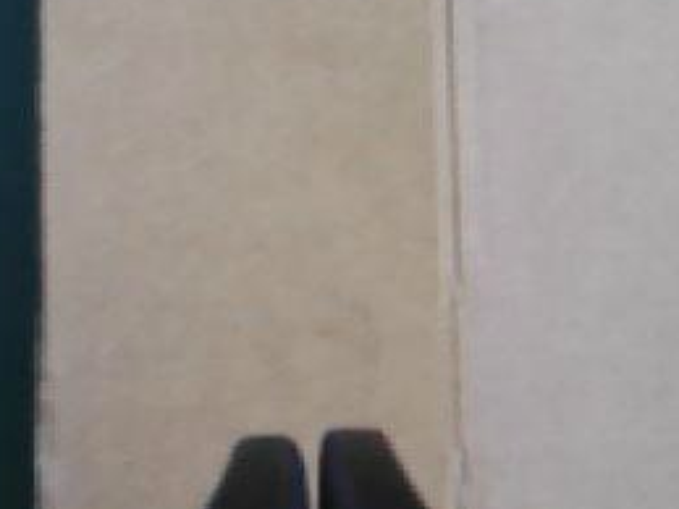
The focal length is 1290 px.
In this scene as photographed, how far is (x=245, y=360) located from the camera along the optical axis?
8.85 inches

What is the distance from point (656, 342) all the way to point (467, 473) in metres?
0.05

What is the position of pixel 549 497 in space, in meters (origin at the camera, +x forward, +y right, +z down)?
(0.272, 0.043, 0.050)

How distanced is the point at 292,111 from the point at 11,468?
0.301ft

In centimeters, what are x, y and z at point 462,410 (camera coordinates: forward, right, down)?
(27.1, 2.5, 3.2)

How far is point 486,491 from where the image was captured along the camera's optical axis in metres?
0.27

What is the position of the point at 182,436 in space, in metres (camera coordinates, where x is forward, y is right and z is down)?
(0.214, -0.026, 0.030)

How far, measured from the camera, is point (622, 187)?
279 millimetres

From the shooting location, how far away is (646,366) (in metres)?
0.28

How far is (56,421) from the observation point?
0.657ft

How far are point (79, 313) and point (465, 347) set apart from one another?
0.10m

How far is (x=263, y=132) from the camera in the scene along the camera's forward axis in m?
0.23

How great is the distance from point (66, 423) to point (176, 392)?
2.1cm

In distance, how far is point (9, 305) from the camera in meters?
0.26

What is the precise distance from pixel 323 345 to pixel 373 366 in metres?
0.01

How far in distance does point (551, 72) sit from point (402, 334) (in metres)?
0.07

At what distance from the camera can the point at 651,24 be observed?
282 mm

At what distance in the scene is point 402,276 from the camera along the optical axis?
256 millimetres
